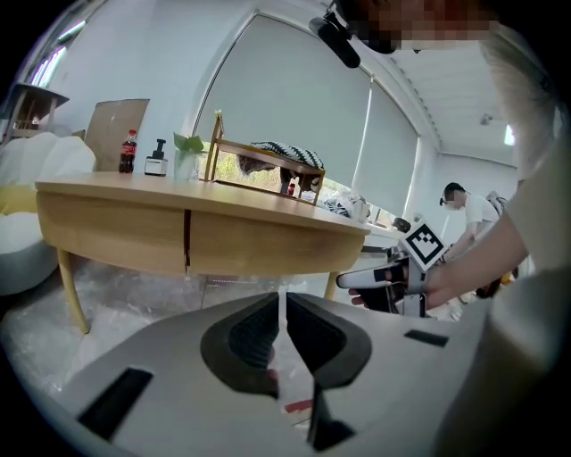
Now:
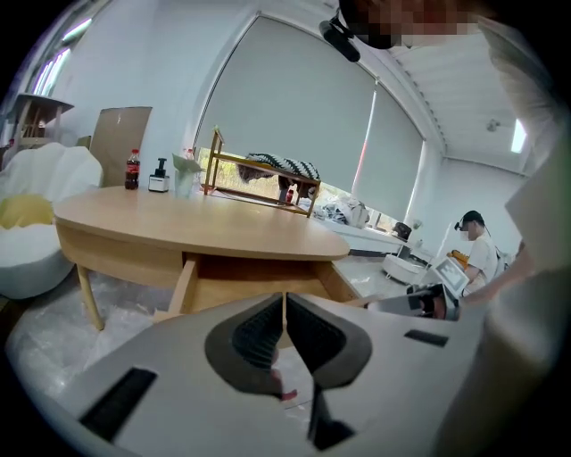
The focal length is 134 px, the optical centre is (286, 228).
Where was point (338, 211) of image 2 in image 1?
[340, 205]
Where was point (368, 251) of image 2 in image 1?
[370, 246]
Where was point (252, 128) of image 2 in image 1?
[252, 122]
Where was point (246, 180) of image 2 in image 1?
[247, 172]
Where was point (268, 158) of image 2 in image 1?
[272, 145]
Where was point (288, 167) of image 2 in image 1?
[293, 154]
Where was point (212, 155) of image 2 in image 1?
[214, 142]
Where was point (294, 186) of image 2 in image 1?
[296, 179]
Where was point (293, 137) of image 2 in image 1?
[294, 131]
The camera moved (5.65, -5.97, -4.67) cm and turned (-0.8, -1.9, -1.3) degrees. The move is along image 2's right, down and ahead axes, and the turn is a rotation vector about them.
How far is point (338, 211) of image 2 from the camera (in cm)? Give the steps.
In image 1: (340, 205)
Lens distortion: small
Without the rotation = (340, 205) rotated by (0.8, 1.9, 1.3) degrees = (346, 204)
Shift in x = 346 - 338 = 8 px, too small to triangulate
Depth by eye ≈ 137.0 cm
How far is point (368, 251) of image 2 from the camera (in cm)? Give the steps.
In image 1: (370, 246)
Lens distortion: too large to triangulate
Depth by eye ≈ 164.7 cm
